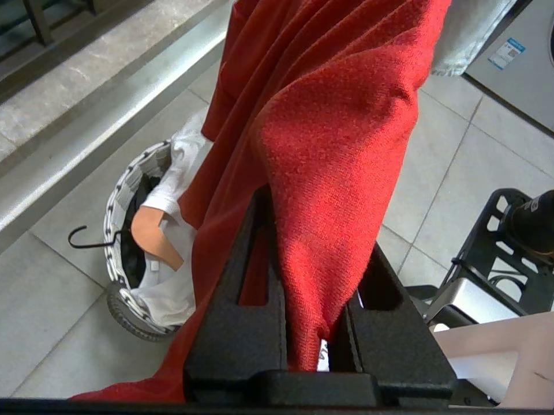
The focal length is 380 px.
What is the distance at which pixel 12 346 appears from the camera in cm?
78.2

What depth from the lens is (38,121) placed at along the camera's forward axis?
0.72 m

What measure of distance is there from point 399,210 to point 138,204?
834 millimetres

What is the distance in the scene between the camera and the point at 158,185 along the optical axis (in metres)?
0.67

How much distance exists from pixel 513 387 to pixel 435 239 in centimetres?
92.6

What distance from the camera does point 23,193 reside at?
0.80 meters

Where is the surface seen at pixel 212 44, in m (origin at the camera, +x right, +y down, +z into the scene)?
(-0.199, -0.501, 1.152)

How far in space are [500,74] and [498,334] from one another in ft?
4.49

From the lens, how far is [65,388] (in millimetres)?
787

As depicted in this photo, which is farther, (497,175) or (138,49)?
(497,175)

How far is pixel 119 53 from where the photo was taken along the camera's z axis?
0.83 meters

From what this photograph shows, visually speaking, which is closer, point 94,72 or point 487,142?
point 94,72

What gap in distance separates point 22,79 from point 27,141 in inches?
4.83

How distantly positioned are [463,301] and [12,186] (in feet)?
2.82

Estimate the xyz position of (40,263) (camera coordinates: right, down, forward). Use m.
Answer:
(-0.557, 0.132, 0.859)

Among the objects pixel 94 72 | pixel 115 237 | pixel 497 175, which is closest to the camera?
pixel 115 237

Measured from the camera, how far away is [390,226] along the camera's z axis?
1.19 meters

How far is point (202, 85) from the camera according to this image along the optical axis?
3.960 feet

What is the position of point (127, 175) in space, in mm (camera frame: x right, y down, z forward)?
(-268, -57, 664)

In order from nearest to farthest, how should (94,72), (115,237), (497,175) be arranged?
(115,237) → (94,72) → (497,175)

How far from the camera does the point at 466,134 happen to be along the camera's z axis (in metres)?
1.43

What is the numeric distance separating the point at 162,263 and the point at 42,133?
0.37 metres

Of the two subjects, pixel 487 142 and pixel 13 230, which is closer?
pixel 13 230
